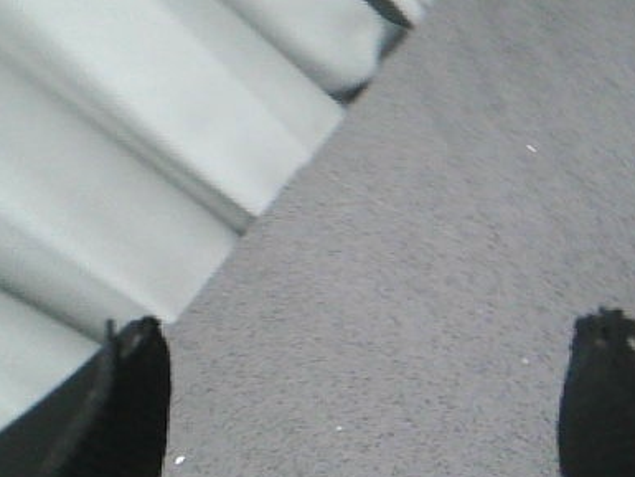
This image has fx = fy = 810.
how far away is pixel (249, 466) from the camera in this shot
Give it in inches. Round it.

Depth: 23 in.

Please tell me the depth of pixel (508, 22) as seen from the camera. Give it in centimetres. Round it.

Maybe 68 cm.

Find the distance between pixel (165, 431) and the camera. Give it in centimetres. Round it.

Estimated at 12 cm.

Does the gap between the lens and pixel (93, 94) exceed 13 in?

yep

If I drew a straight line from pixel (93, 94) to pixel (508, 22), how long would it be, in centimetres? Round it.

The distance is about 35 cm.

